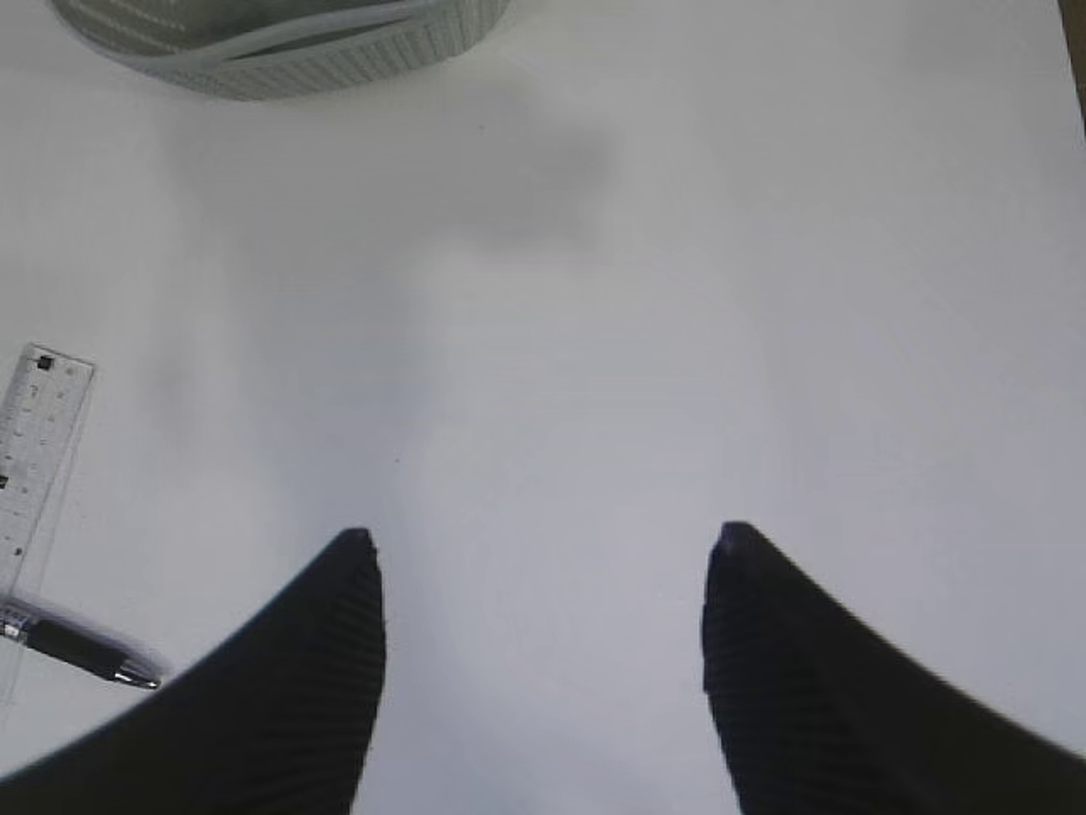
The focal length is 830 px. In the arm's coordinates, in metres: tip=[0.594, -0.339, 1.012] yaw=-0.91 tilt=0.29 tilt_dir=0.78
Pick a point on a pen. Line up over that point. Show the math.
Pen: pixel (55, 637)
Going straight down, the gripper lands at: (547, 366)
Error right in the picture ~ -0.196 m
Error up in the picture ~ -0.106 m
Picture right, in the arm's axes = (cos(yaw), sin(yaw)) = (cos(-0.91), sin(-0.91)) = (0.614, -0.790)
Picture up, in the arm's axes = (-sin(yaw), cos(yaw)) = (0.790, 0.614)
Move = error right * picture right + error up * picture up = -0.196 * (0.614, -0.790) + (-0.106) * (0.790, 0.614) = (-0.204, 0.090) m
Target = tip + move = (0.594, -0.339) + (-0.204, 0.090) = (0.390, -0.249) m
Length of the move = sqrt((-0.204)**2 + 0.090**2) = 0.223 m
Lined up to begin with (within 0.02 m)? 0.223 >= 0.02, so no
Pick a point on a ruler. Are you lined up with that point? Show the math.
Ruler: pixel (43, 403)
Going straight down, the gripper lands at: (547, 366)
Error right in the picture ~ -0.203 m
Error up in the picture ~ -0.015 m
Picture right, in the arm's axes = (cos(yaw), sin(yaw)) = (cos(-0.91), sin(-0.91)) = (0.614, -0.790)
Picture up, in the arm's axes = (-sin(yaw), cos(yaw)) = (0.790, 0.614)
Move = error right * picture right + error up * picture up = -0.203 * (0.614, -0.790) + (-0.015) * (0.790, 0.614) = (-0.136, 0.151) m
Target = tip + move = (0.594, -0.339) + (-0.136, 0.151) = (0.458, -0.188) m
Length of the move = sqrt((-0.136)**2 + 0.151**2) = 0.203 m
Lined up (within 0.02 m)? 0.203 >= 0.02, so no
